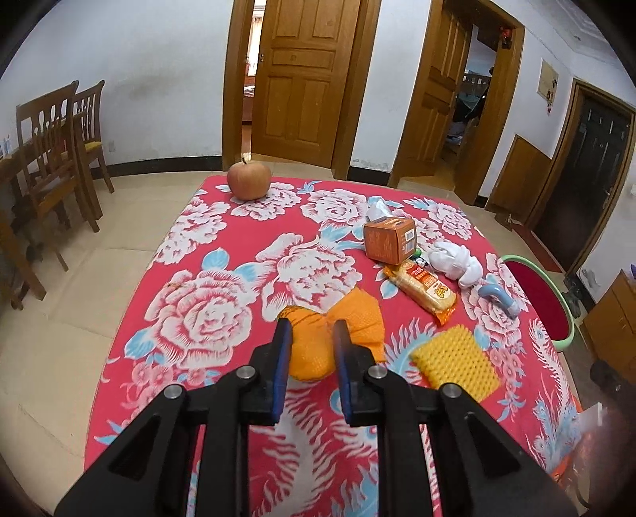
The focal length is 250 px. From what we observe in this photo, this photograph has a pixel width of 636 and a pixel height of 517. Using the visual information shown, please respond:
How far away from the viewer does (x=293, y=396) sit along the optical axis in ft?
0.553

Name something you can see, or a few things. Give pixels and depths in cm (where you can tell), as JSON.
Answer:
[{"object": "crumpled orange mesh foam wrapper", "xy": [362, 320]}, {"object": "desk", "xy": [223, 247], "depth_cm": 28.7}]

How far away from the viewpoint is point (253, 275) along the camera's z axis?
25.9cm

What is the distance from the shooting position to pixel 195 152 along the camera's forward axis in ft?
5.360

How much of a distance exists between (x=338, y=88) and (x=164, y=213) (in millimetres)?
1544

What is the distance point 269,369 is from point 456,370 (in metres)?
0.184

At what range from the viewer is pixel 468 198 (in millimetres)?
2025

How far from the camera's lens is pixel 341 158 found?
1.768 meters

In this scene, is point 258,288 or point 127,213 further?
point 127,213

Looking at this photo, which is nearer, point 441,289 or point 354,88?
point 441,289

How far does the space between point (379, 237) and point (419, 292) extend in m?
0.080

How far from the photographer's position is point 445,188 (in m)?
2.229

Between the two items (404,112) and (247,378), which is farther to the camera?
(404,112)

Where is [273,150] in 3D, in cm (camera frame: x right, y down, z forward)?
(-37.7, -102.5, 204.7)

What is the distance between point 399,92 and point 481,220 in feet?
4.318

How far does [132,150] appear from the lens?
1501mm

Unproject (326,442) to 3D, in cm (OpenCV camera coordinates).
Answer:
(0.9, 13.1, 14.3)

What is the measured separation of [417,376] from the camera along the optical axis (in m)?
0.190
